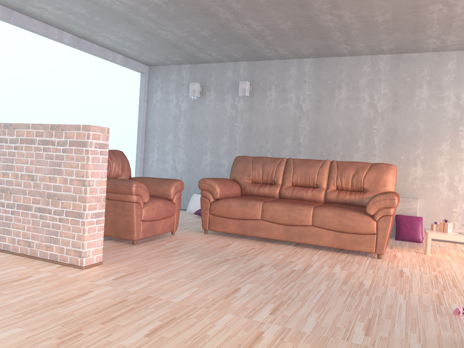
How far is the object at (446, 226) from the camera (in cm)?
439.9
